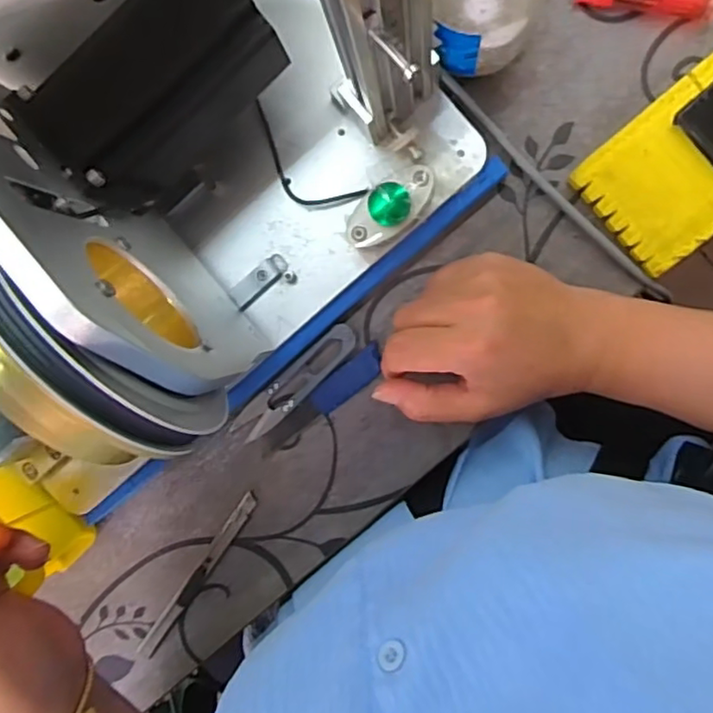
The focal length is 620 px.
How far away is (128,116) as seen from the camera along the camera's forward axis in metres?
0.284

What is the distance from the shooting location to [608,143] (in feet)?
1.200

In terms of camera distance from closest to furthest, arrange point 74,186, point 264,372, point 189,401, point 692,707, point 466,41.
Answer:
point 692,707
point 189,401
point 74,186
point 466,41
point 264,372

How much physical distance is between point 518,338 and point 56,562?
34.1 centimetres

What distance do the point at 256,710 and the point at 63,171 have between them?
0.855ft

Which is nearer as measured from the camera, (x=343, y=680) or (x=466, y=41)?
(x=343, y=680)

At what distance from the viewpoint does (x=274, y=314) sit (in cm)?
38.5

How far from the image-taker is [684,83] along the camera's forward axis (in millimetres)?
358

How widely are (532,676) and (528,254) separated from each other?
9.51 inches

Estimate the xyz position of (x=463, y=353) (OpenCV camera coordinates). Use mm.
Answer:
(54, -2, 319)

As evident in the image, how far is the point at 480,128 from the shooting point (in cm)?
37.1

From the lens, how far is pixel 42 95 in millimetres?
289

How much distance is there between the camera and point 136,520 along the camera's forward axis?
1.426 ft

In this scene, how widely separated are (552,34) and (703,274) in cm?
77.2

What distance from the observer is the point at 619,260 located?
1.230 ft

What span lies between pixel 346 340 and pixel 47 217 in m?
0.200

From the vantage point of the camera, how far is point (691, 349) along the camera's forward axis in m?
0.327

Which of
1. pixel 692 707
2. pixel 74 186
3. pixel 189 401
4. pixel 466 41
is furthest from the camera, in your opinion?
pixel 466 41

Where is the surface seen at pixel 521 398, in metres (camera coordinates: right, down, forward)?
(0.092, 0.023, 0.349)

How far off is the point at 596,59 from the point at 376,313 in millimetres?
202

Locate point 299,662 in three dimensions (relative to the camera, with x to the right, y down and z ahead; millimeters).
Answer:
(-26, 142, 291)

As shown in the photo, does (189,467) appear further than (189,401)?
Yes

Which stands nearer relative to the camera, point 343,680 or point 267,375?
point 343,680
